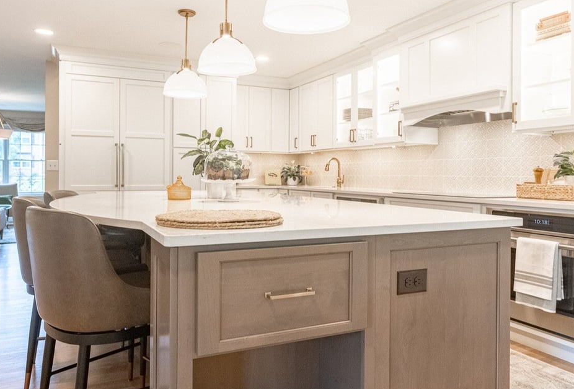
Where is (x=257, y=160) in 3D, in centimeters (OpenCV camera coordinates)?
(-42, -48, 649)

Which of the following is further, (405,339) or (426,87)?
(426,87)

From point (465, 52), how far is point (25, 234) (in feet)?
10.8

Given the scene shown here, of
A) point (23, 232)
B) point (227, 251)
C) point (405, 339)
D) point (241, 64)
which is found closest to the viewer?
point (227, 251)

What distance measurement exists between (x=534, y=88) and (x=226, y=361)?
280cm

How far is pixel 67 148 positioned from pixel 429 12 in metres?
3.87

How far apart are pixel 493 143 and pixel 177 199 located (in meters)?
2.66

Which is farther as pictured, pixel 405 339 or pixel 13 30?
pixel 13 30

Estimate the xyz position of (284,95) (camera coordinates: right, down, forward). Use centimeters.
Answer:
(-3, -140, 640)

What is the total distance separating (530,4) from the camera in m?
3.15

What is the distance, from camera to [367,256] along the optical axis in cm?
135

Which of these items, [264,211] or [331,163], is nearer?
[264,211]

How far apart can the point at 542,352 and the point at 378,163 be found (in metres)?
2.80

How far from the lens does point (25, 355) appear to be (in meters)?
2.64

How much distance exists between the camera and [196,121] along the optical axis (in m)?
5.48

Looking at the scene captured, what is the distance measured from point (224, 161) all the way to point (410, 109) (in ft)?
7.44

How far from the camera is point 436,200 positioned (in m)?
3.47

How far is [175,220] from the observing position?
1250 mm

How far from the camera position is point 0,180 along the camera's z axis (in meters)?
9.92

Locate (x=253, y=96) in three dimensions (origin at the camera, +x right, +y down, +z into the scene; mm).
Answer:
(-452, -1329, 6161)

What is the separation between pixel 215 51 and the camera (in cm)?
252

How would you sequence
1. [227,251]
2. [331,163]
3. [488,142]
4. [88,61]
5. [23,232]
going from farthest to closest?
[331,163] → [88,61] → [488,142] → [23,232] → [227,251]

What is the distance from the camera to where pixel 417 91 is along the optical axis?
4042 millimetres
